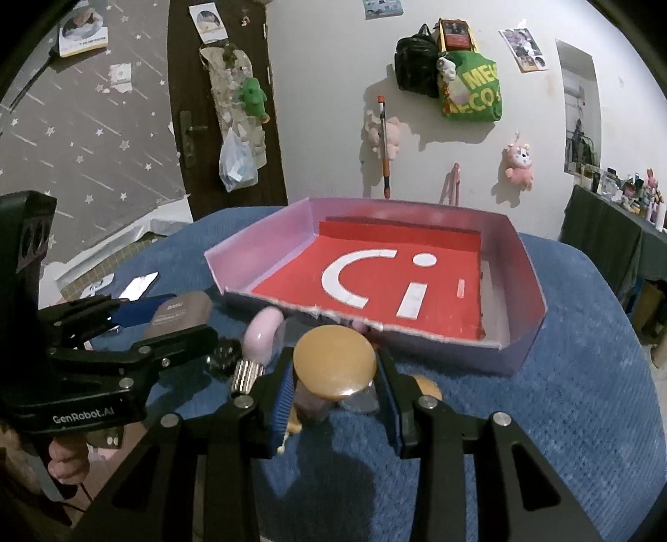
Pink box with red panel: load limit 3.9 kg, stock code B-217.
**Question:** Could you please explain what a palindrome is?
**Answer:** A palindrome is a word or phrase that reads the same forwards and backwards, such as "level".

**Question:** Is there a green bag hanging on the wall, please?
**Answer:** Yes, there is.

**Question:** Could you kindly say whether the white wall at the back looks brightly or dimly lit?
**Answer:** The white wall looks brightly lit.

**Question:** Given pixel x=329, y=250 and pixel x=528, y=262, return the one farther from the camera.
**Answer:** Pixel x=329, y=250

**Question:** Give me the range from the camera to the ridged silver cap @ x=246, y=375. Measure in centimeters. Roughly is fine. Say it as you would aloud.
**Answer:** Seventeen centimetres

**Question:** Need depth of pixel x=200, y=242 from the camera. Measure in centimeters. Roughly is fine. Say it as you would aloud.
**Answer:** Forty-nine centimetres

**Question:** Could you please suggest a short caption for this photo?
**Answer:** Gripper holding a round tan-topped object

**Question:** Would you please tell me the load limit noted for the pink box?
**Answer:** 3.9 kg

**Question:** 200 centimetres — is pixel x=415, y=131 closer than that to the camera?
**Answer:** Yes

